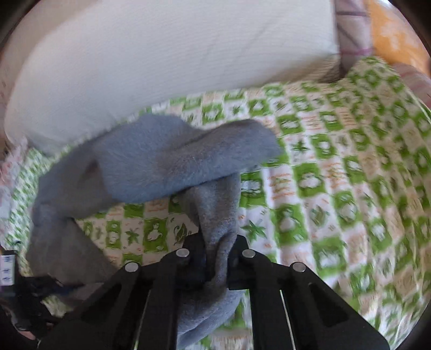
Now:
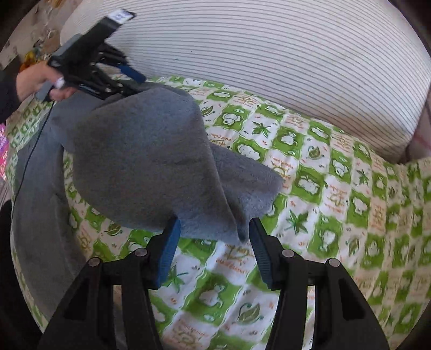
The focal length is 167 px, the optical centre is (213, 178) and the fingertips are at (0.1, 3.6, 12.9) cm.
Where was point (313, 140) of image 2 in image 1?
[273, 98]
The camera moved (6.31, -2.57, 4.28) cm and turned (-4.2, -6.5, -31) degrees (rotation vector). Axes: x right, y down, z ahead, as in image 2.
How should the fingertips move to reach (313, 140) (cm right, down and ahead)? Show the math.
Same point in image 1: (273, 98)
Lens distortion: too large to triangulate
Depth: about 18.9 cm
Right of the camera: about 13.4 cm
Down from the camera: about -5.0 cm
Offset = (right, down, depth) - fingertips = (13.4, -5.0, 18.9) - (0.1, 3.6, 12.9) = (13.3, -8.6, 6.0) cm
Would closing now pinch that exact spot? no
